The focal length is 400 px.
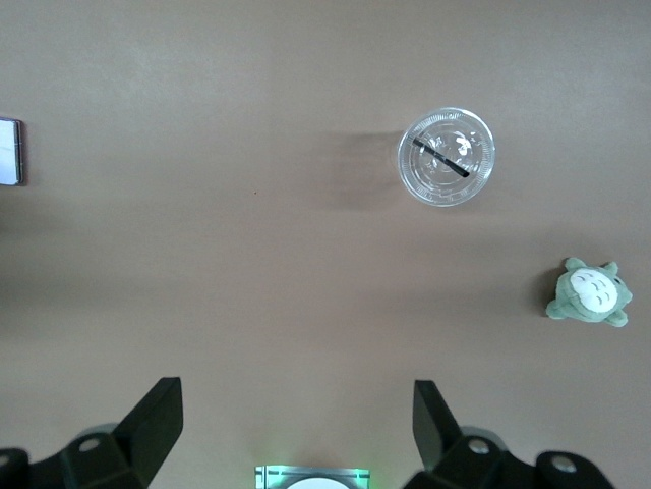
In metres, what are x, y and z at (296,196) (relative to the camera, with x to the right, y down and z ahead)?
(-0.044, -0.069, 0.548)

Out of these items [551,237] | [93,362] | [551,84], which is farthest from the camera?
[93,362]

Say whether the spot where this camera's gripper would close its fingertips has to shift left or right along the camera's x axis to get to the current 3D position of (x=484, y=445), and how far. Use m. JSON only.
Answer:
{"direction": "right", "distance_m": 0.052}

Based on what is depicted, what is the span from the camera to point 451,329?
602 millimetres

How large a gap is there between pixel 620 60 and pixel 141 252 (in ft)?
2.288

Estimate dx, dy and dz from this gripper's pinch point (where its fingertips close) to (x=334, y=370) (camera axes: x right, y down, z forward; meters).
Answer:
(0.020, 0.136, 0.456)

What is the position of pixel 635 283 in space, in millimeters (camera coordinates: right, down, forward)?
(461, 56, 585)

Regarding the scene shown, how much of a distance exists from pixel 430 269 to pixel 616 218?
274mm

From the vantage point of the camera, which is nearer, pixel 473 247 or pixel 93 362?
pixel 473 247

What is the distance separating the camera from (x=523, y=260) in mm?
574

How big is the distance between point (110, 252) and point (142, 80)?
0.797 ft

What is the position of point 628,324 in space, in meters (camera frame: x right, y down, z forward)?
(0.463, 0.121, 0.602)

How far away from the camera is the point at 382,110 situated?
520 mm

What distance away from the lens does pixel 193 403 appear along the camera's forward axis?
635mm

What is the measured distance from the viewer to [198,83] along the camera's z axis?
20.05 inches

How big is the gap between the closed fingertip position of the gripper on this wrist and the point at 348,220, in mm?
407

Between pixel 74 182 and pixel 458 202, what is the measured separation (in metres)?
0.506

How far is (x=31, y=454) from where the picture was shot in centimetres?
65.8

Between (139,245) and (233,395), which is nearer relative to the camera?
(139,245)

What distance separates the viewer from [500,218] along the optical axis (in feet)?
1.831

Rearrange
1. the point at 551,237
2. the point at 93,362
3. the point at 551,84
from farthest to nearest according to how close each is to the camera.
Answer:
the point at 93,362
the point at 551,237
the point at 551,84

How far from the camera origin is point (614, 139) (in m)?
0.530

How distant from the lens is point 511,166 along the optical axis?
539 millimetres

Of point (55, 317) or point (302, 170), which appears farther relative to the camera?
point (55, 317)

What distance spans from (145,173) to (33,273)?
23.5cm

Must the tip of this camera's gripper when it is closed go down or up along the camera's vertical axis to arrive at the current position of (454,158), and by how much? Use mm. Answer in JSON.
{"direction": "up", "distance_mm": 152}

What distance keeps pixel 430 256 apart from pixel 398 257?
1.87 inches
